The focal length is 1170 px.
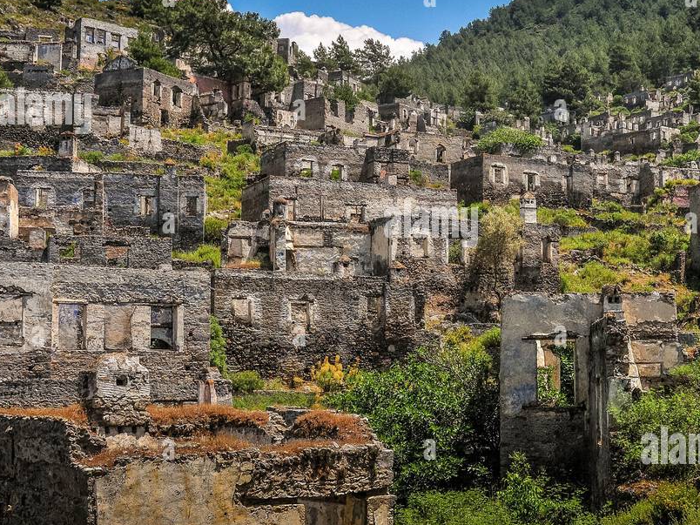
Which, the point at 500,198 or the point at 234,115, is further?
the point at 234,115

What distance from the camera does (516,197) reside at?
57979 millimetres

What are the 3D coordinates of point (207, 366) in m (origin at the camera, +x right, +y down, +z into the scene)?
(-4.36, 3.21, 36.44)

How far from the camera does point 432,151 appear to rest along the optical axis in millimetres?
66600

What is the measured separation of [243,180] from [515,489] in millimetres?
34524

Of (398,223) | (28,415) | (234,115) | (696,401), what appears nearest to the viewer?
(28,415)

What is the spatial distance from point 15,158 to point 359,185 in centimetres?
1484

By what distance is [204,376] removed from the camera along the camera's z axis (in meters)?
35.6

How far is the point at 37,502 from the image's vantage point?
14396 millimetres

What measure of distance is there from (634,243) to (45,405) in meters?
32.6

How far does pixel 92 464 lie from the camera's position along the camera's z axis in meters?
13.7

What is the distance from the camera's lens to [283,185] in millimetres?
50008

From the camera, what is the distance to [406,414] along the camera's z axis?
100 feet

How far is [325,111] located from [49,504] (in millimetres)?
61154

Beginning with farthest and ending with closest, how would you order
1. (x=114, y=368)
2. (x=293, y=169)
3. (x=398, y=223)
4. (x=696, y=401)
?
(x=293, y=169), (x=398, y=223), (x=696, y=401), (x=114, y=368)

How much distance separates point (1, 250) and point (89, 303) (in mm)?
3521

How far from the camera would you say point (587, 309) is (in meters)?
29.1

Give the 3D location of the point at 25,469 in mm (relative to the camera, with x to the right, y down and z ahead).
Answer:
(-3979, 2550, 14726)

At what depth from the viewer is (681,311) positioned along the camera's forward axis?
39802 millimetres

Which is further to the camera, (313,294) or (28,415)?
(313,294)

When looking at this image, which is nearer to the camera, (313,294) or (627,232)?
(313,294)

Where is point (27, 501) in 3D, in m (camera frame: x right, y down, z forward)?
(-3.93, 2.92, 14.64)

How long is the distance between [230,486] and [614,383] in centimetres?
1188
